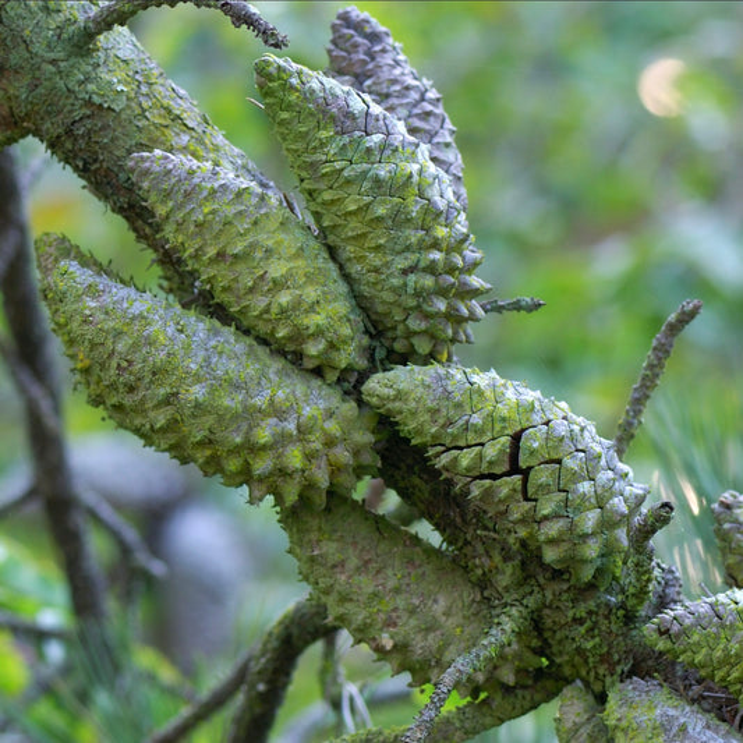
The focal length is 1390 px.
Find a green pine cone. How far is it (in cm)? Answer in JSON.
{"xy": [204, 386], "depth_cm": 39.6}
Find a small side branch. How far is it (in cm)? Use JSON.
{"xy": [653, 372], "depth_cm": 42.4}
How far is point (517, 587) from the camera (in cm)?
41.2
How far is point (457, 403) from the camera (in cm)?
39.4
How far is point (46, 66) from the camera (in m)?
0.424
